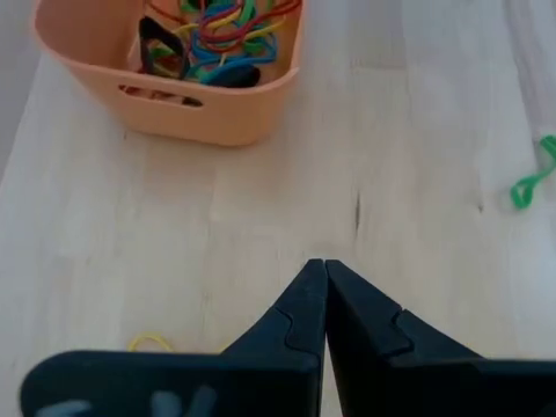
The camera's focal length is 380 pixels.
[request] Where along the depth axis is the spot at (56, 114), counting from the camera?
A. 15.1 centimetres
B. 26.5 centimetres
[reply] B
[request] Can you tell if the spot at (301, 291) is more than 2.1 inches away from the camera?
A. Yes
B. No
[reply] A
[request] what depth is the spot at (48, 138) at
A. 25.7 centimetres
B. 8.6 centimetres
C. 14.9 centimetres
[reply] A
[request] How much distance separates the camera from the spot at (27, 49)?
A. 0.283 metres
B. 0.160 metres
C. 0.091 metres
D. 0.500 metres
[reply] A
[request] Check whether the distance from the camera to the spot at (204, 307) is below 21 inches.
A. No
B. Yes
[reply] B
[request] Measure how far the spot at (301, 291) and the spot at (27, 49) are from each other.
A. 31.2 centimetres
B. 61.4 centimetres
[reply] A
